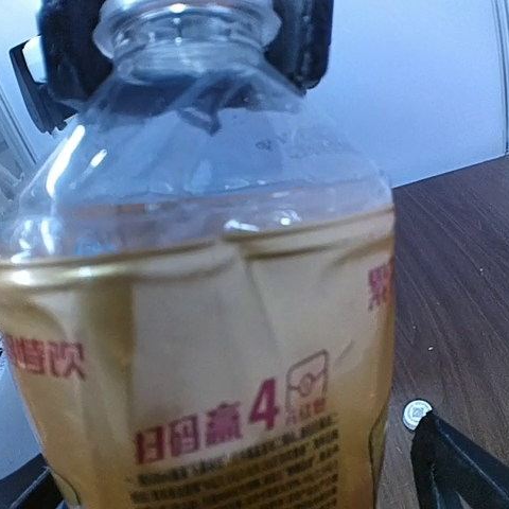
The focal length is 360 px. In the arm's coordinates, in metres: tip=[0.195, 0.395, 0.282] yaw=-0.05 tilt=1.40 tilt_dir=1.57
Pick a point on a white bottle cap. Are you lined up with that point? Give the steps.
White bottle cap: at (416, 408)
Where the gripper would land, going straight down: (261, 445)
Gap right in the image: about 0.090 m
Gap up in the image: about 0.130 m
Image right, in the arm's axes = (cos(yaw), sin(yaw)) = (cos(-0.05), sin(-0.05)) = (0.999, -0.050)
Image up, in the arm's axes = (-sin(yaw), cos(yaw)) = (0.050, 0.999)
Move = gap right * image right + gap up * image up = 0.090 * (0.999, -0.050) + 0.130 * (0.050, 0.999) = (0.096, 0.125) m
Target = tip + move = (0.195, 0.395) + (0.096, 0.125) = (0.291, 0.520) m
Length of the move = sqrt(0.096^2 + 0.125^2) = 0.158 m
Lined up (within 0.02 m)? 0.158 >= 0.02, so no
